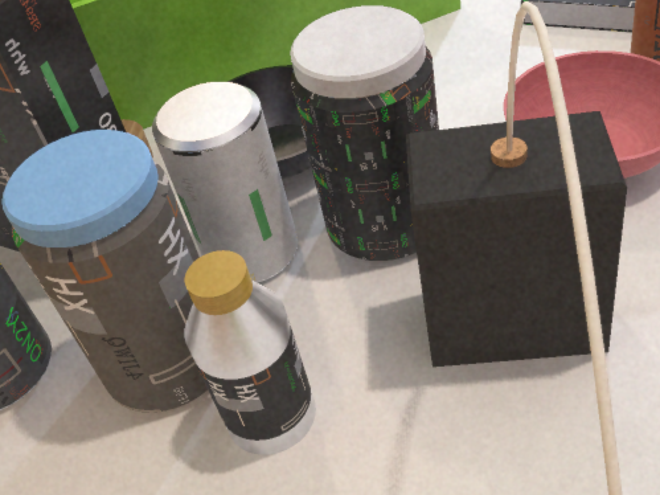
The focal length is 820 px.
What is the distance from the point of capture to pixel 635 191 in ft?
1.79

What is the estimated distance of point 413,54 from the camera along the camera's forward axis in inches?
17.51

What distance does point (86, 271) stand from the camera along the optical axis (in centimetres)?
39.3

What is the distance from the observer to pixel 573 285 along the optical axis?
419 mm

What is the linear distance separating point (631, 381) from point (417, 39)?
22.2cm

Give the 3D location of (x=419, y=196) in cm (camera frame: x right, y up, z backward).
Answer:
(4.3, 2.4, -38.8)

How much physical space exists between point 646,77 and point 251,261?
310 millimetres

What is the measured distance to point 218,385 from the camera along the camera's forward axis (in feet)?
1.34

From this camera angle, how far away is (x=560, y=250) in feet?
1.32

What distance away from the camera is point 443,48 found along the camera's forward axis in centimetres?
70.6

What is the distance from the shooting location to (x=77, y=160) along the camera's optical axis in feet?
1.35

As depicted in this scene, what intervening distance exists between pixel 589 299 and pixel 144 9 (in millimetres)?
521

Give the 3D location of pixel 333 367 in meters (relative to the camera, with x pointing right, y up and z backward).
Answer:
(0.002, -0.071, -0.486)

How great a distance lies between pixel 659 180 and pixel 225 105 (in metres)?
0.29
